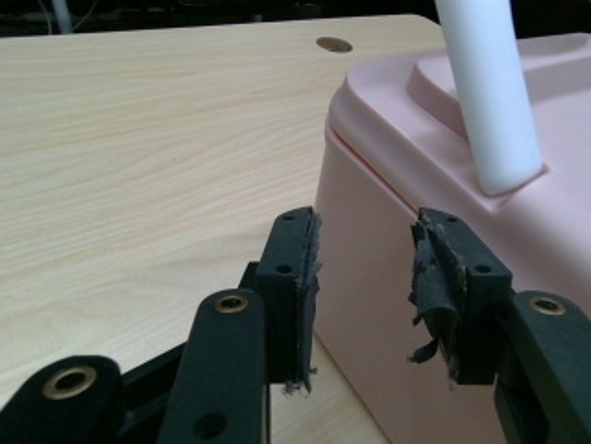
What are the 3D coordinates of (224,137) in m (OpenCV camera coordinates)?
(-0.061, -0.073, 0.355)

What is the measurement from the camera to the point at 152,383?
67 millimetres

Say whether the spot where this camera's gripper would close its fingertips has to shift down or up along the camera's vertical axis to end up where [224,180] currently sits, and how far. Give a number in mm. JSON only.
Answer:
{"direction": "up", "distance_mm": 40}

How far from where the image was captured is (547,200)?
9.9 centimetres

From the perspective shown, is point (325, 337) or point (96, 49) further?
point (96, 49)

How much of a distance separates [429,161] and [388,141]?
0.017 metres

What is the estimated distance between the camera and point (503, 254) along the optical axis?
0.348ft

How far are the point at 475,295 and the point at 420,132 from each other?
69 millimetres

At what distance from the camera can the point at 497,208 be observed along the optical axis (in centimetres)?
10.5

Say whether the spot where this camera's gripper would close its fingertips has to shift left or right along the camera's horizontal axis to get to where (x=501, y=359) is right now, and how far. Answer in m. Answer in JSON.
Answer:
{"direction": "right", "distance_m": 0.019}

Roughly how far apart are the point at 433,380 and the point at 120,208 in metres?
0.228

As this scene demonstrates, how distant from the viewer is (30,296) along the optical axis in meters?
0.231

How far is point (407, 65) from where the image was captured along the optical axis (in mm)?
154

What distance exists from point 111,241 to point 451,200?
22.1 cm

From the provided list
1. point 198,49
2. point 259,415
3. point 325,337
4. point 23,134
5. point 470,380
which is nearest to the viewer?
point 259,415

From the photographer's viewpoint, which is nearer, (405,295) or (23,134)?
(405,295)

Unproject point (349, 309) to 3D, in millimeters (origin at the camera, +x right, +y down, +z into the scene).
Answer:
(26, 41, 187)

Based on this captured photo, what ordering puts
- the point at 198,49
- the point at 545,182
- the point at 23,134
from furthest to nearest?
the point at 198,49 > the point at 23,134 > the point at 545,182

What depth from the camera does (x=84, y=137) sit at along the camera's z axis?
33.2cm

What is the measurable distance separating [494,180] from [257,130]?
0.949 feet

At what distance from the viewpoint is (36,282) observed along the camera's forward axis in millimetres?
238

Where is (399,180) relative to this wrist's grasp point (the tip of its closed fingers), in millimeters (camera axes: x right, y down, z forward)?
(14, -21, 16)

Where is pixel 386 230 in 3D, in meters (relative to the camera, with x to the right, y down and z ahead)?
(0.033, 0.003, 0.143)

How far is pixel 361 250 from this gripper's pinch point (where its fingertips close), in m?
0.052

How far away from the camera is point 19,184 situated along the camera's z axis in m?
0.289

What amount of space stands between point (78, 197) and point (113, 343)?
0.388 feet
